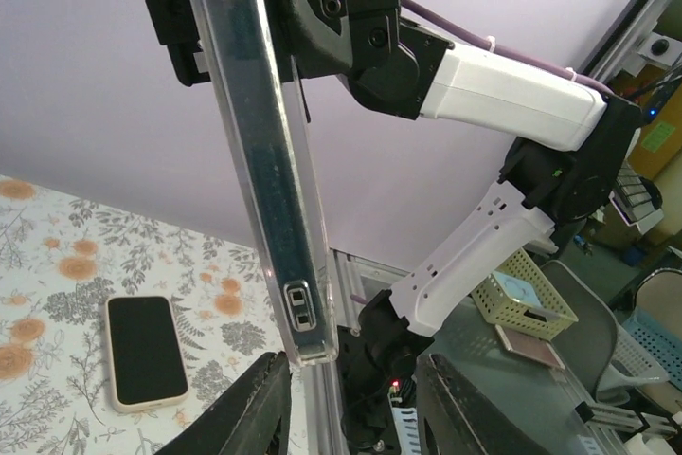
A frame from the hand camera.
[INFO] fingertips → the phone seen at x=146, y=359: 17 in
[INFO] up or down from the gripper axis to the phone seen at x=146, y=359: down
